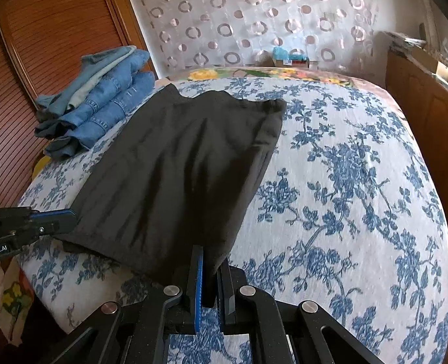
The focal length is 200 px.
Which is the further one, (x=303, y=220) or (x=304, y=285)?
(x=303, y=220)

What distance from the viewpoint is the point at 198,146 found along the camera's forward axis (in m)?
0.24

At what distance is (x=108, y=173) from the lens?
236mm

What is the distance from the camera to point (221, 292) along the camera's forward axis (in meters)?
0.08

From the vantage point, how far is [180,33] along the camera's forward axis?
172.3cm

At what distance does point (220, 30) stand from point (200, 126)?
1.96 metres

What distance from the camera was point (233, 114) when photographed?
0.948 ft

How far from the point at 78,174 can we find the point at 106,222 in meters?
0.18

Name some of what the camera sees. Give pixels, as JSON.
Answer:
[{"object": "wooden headboard panel", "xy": [46, 45]}]

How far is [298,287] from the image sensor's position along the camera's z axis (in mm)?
125

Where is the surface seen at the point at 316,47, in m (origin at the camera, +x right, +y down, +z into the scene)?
(0.879, -1.271, 1.520)

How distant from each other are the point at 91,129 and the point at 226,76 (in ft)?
3.28

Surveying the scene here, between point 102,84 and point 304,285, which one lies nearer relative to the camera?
point 304,285

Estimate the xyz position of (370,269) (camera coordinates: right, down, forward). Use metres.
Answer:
(0.116, 0.061, 0.121)

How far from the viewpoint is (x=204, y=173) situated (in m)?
0.21

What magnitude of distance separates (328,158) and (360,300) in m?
0.15

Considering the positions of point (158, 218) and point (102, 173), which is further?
point (102, 173)

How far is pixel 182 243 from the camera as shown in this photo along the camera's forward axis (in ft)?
0.53
